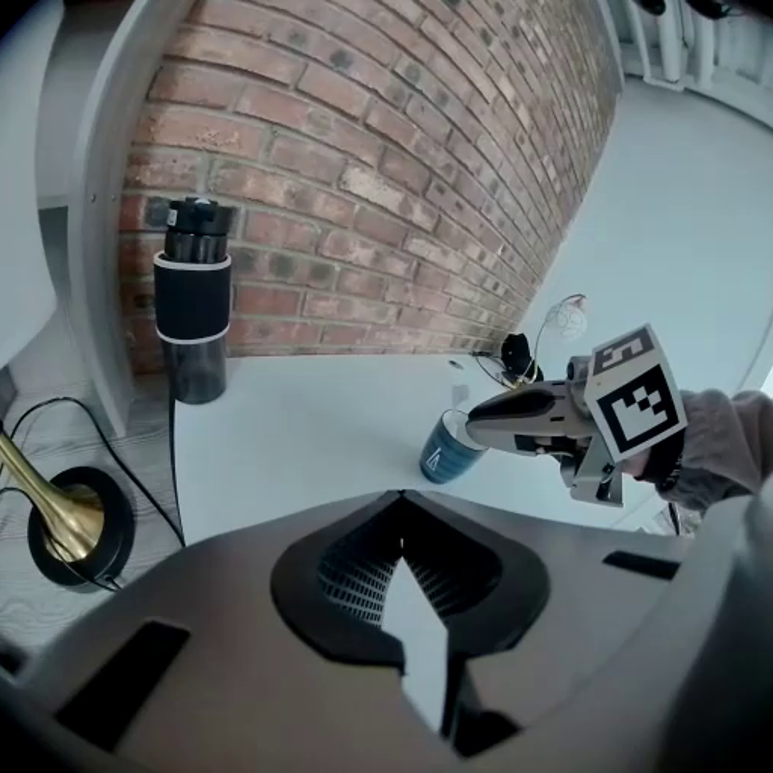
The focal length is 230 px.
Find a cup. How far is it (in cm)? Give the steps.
Position in the image: (444, 453)
Edges: (431, 431), (469, 469)
Size in pixels = sqrt((469 - 431)^2 + (469 - 431)^2) = 54 px
Actual size ≈ 7.2 cm
Depth = focal length * actual size / size in pixels = 230 * 7.2 / 54 = 30.7 cm
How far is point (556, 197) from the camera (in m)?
0.622
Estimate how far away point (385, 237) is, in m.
0.405
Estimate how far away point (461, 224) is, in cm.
48.4
